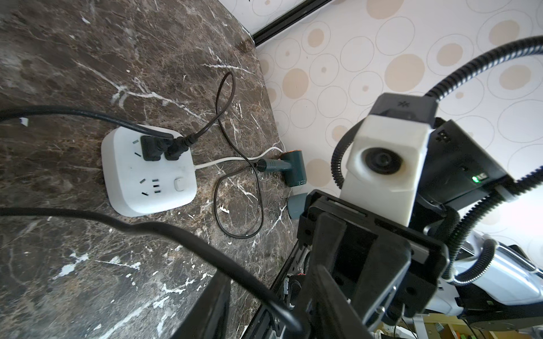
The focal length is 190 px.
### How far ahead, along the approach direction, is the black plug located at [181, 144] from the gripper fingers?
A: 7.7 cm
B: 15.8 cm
B

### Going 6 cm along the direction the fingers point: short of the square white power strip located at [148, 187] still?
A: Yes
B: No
A

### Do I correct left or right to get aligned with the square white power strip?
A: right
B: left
B

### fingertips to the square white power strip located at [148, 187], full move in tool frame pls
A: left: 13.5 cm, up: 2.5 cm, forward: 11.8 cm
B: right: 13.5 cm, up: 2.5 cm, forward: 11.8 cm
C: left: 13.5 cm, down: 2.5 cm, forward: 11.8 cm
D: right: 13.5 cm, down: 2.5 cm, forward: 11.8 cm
C

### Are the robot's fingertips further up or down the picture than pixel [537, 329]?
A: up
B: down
A

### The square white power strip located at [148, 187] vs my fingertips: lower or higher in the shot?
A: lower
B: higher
B

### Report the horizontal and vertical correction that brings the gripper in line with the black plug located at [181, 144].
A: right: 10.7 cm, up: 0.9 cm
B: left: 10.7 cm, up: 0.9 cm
B

